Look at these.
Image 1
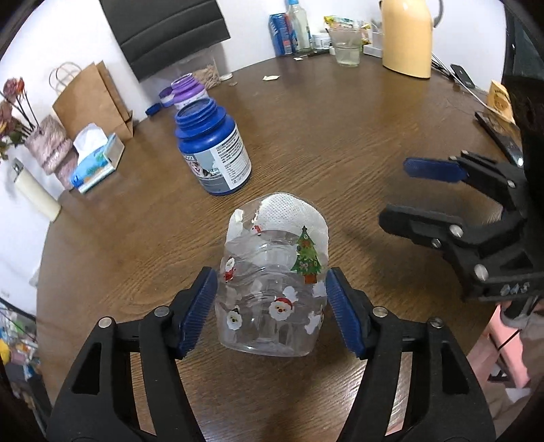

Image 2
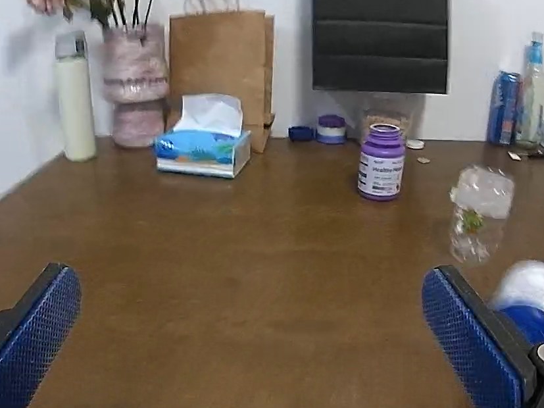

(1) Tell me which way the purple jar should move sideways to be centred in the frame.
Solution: left
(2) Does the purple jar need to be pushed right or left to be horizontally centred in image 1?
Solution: right
